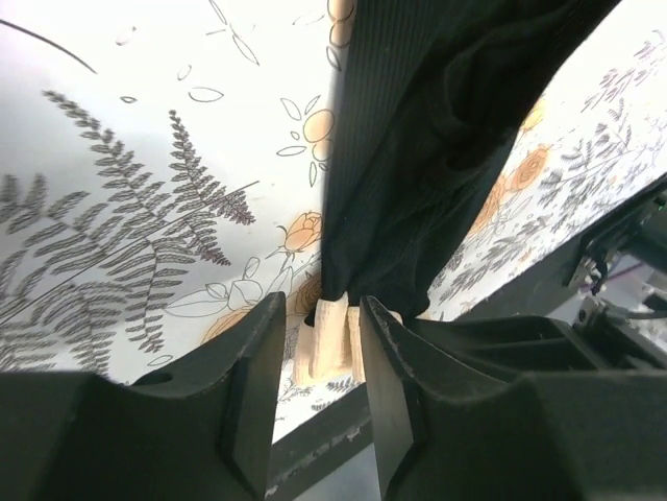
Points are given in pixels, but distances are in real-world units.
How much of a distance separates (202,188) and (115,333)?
62 mm

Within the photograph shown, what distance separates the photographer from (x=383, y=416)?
0.093m

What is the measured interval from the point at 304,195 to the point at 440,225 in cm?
6.5

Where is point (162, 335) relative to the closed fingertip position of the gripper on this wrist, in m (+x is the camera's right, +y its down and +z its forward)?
(-0.061, 0.013, 0.007)

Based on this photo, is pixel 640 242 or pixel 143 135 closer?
pixel 143 135

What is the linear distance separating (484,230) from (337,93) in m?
0.152

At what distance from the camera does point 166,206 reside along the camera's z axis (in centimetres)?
12.6

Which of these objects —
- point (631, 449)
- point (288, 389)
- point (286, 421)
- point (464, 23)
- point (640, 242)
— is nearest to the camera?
point (631, 449)

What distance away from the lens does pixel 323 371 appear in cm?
19.0

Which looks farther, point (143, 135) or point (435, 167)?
point (435, 167)

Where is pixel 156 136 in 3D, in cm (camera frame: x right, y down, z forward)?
(-4.7, -3.3, 11.3)

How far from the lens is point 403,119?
0.151 m

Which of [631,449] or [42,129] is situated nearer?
[631,449]

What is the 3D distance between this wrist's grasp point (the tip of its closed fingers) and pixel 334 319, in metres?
0.034

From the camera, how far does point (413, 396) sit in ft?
0.209

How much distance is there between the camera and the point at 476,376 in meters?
0.075

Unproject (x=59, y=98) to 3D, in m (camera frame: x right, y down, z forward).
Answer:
(-0.063, -0.037, 0.095)

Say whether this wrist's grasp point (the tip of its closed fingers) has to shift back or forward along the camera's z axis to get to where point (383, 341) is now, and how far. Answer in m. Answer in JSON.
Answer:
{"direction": "back", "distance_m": 0.052}

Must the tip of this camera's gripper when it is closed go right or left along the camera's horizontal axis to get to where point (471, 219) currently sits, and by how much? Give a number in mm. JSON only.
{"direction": "right", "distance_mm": 69}

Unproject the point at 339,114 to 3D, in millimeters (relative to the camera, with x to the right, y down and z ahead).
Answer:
(5, -48, 140)

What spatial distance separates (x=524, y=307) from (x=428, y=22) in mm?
326

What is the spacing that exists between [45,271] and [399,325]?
0.335 feet

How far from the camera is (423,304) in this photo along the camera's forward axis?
216 millimetres

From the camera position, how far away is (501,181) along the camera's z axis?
0.750 ft

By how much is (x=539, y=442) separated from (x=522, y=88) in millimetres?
157

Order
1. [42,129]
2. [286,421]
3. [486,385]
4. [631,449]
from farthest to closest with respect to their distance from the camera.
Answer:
[286,421] → [42,129] → [486,385] → [631,449]

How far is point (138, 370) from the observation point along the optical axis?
0.160 meters
